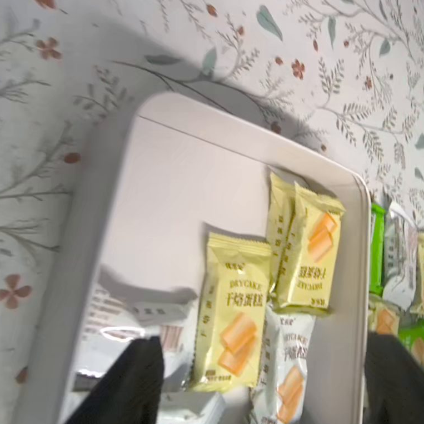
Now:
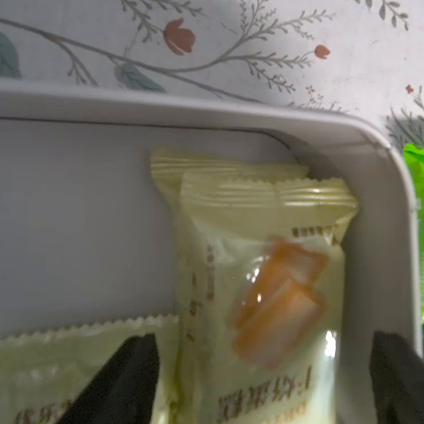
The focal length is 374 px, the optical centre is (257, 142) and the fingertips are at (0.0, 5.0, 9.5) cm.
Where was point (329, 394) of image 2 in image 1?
[329, 285]
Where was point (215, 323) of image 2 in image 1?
[303, 236]
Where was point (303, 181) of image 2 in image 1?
[328, 196]
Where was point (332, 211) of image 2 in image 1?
[338, 209]
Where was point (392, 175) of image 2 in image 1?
[362, 200]
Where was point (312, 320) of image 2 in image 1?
[330, 247]
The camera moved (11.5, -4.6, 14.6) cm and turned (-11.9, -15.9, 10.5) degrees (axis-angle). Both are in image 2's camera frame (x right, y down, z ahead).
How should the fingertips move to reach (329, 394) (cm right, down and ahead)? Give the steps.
In image 1: (329, 285)
Lens distortion: small
With the camera's turn undone = (329, 285) rotated by (11.9, 15.9, -10.5) degrees = (458, 186)
Disparity in y = 186 − 394 = -208 px
Pixels from centre = 186 − 142 = 44 px
Depth = (focal length × move down − pixels from centre × move ahead) / disparity = (374 × (-4.6) − 44 × 14.6) / (-208) = (-1720.4 − 642.4) / (-208) = -2362.8 / (-208) = 11.4 cm
Right of the camera ≈ 2.2 cm
Down from the camera ≈ 7.2 cm
From the fingertips = (right, down, depth) − fingertips = (2.2, 7.2, 11.4) − (0.0, 5.0, 9.5) = (2.2, 2.2, 1.9) cm
Between the fingers? no
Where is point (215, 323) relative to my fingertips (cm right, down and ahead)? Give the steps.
In image 1: (303, 236)
Lens distortion: small
With the camera's turn undone = (303, 236) rotated by (11.9, 15.9, -10.5) degrees = (422, 140)
Disparity in x = 422 − 215 = 207 px
Pixels from centre = 422 − 257 = 165 px
Depth = (focal length × move right − pixels from centre × move ahead) / disparity = (374 × 11.5 − 165 × 14.6) / 207 = (4301 − 2409) / 207 = 1892 / 207 = 9.1 cm
Right of the camera ≈ -1.0 cm
Down from the camera ≈ 4.1 cm
From the fingertips = (right, down, depth) − fingertips = (-1.0, 4.1, 9.1) − (0.0, 5.0, 9.5) = (-1.0, -0.9, -0.4) cm
Between the fingers? maybe
